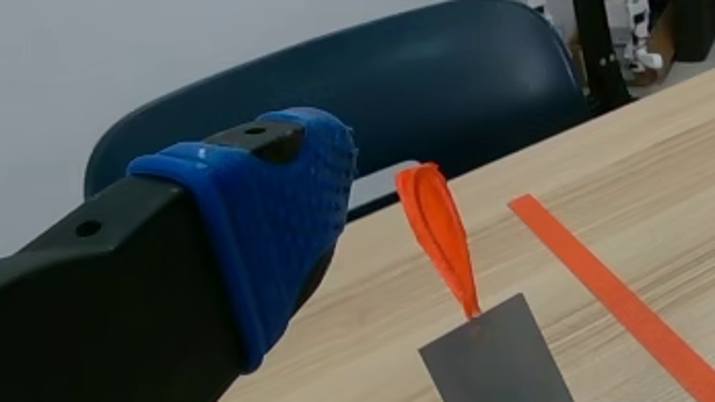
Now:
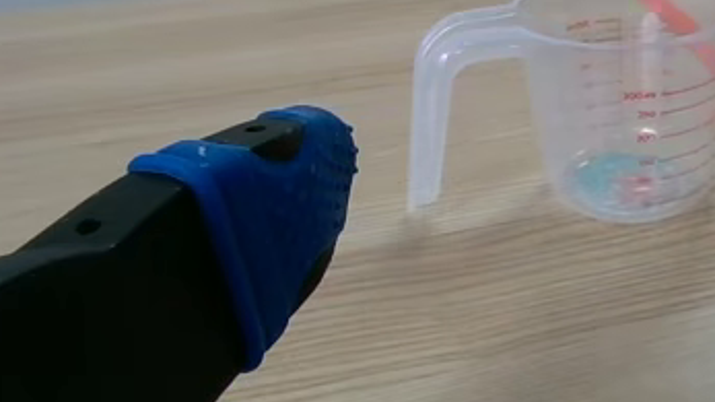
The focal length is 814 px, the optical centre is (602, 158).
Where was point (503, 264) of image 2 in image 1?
out of view
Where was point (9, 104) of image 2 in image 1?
out of view
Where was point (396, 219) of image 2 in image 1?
out of view
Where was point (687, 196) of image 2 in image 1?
out of view
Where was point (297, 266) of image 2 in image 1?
on the gripper
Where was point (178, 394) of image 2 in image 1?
on the gripper
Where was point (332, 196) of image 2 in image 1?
on the gripper
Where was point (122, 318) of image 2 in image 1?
on the gripper
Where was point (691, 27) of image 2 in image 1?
out of view
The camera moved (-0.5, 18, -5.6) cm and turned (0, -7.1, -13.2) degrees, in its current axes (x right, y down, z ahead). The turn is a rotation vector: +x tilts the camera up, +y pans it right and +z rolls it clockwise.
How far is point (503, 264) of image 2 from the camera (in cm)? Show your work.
In image 1: out of view, so can't triangulate
Depth by eye ≈ 31.9 cm
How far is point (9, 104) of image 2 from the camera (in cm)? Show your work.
In image 1: out of view, so can't triangulate
Depth by eye ≈ 45.8 cm
